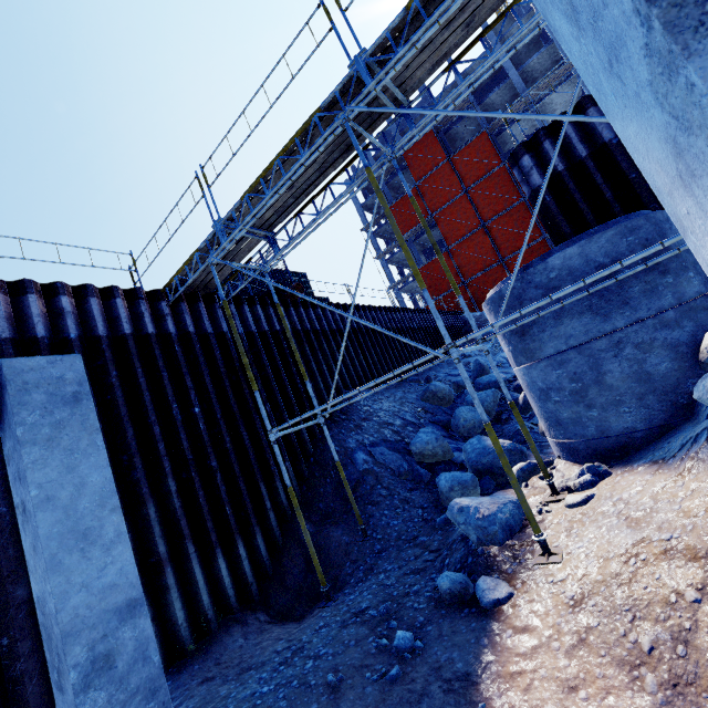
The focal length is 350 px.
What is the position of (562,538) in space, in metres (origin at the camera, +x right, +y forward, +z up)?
(2.63, 4.46, -2.32)

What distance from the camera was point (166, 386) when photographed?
802cm

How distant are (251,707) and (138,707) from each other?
1992 millimetres

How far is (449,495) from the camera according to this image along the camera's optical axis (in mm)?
7535

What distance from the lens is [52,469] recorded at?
3166 millimetres

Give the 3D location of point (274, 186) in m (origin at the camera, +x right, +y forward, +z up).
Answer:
(-1.43, 6.41, 3.04)

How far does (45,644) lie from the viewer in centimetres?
306

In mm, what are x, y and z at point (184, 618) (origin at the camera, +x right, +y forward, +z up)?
(-3105, 6473, -4844)

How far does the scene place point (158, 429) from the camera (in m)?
7.51

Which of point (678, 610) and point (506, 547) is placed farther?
point (506, 547)

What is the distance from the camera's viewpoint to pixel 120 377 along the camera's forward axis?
7430 millimetres

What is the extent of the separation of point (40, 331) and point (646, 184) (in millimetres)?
12850

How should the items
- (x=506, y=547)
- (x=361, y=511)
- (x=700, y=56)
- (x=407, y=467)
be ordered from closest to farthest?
(x=700, y=56) → (x=506, y=547) → (x=361, y=511) → (x=407, y=467)

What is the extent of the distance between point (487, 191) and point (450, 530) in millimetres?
34852

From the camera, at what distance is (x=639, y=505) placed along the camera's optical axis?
3965 millimetres

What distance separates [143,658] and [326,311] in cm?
1187

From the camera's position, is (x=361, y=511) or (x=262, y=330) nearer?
(x=361, y=511)

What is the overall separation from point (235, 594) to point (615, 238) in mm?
9570

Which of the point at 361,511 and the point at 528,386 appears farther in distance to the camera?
the point at 361,511

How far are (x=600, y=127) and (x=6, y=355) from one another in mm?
12946

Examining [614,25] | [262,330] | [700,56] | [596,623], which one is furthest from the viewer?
[262,330]

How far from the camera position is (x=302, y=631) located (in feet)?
18.8

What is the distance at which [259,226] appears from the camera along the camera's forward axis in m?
8.15
